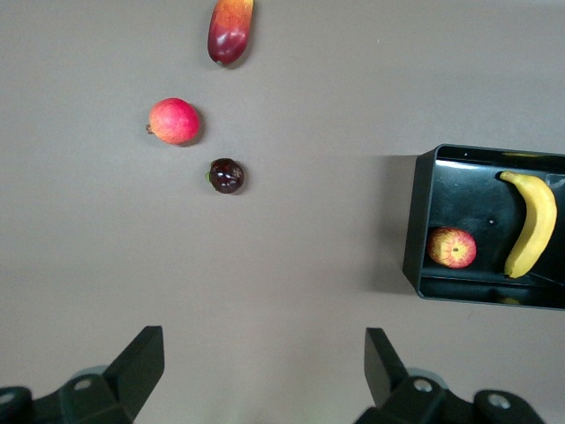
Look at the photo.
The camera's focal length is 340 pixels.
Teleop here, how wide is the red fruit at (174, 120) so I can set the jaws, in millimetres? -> ~82 millimetres
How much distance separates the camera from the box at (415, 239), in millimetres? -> ~563 millimetres
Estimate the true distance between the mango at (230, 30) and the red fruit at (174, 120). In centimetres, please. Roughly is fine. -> ~17 centimetres
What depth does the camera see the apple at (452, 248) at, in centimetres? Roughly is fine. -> ~56 centimetres
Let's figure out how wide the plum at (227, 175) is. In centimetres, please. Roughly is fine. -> ~6 centimetres
